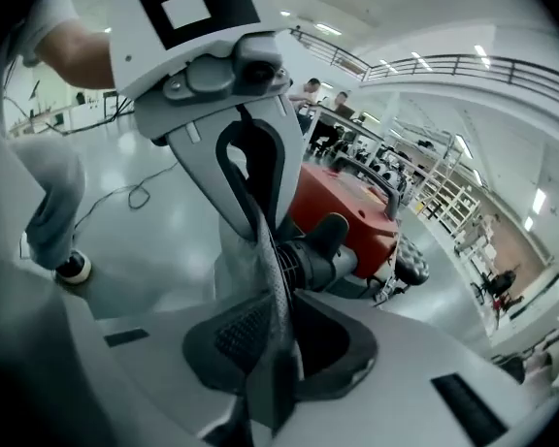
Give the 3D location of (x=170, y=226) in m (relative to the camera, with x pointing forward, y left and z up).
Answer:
(0.531, 0.454, -0.016)

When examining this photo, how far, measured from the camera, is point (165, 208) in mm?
577

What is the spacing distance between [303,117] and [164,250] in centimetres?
242.2

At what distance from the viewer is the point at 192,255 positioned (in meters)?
0.49

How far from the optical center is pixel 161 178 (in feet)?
2.31

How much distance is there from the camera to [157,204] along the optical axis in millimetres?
579

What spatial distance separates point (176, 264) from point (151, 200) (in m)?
0.39

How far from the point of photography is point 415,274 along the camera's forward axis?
0.44 meters

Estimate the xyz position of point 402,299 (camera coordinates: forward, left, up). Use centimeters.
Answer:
(59.4, -65.4, -41.8)

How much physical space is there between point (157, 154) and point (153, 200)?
588 mm

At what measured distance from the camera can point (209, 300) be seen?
0.41 metres

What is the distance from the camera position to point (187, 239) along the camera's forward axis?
524 mm

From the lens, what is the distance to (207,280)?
1.472 ft
